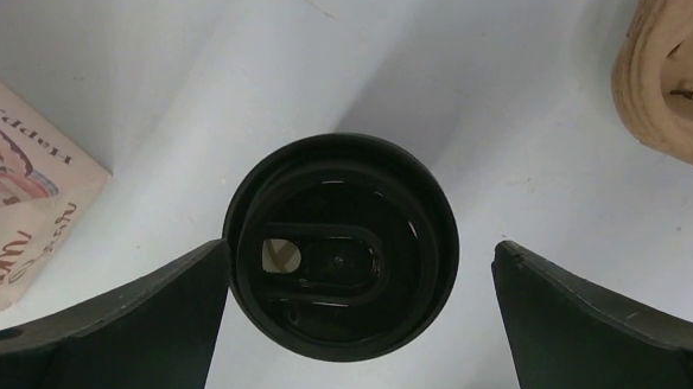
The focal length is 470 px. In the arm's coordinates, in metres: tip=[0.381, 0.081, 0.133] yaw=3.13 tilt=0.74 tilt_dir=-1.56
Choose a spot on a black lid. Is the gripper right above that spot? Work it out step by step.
Black lid: at (364, 214)
Spot straight below the gripper: (361, 240)
Error right in the image: about 0.001 m
Error up in the image: about 0.009 m
Image right, in the arm's axes = (cos(yaw), sin(yaw)) = (cos(3.13), sin(3.13)) = (-1.000, 0.012)
Image up, in the arm's axes = (-sin(yaw), cos(yaw)) = (-0.012, -1.000)
Move = error right * image right + error up * image up = 0.001 * (-1.000, 0.012) + 0.009 * (-0.012, -1.000) = (-0.001, -0.009) m
Target = tip + move = (0.381, 0.081) + (-0.001, -0.009) = (0.380, 0.072) m
Length of the move = sqrt((-0.001)^2 + (-0.009)^2) = 0.009 m
Lined up (within 0.02 m)? 0.009 < 0.02, so yes
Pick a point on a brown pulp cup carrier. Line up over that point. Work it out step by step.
Brown pulp cup carrier: at (675, 69)
Spot straight below the gripper: (361, 240)
Error right in the image: about 0.153 m
Error up in the image: about 0.066 m
Image right, in the arm's axes = (cos(yaw), sin(yaw)) = (cos(3.13), sin(3.13)) = (-1.000, 0.012)
Image up, in the arm's axes = (-sin(yaw), cos(yaw)) = (-0.012, -1.000)
Move = error right * image right + error up * image up = 0.153 * (-1.000, 0.012) + 0.066 * (-0.012, -1.000) = (-0.154, -0.064) m
Target = tip + move = (0.381, 0.081) + (-0.154, -0.064) = (0.227, 0.017) m
Length of the move = sqrt((-0.154)^2 + (-0.064)^2) = 0.167 m
Lined up to begin with (within 0.02 m)? 0.167 >= 0.02, so no
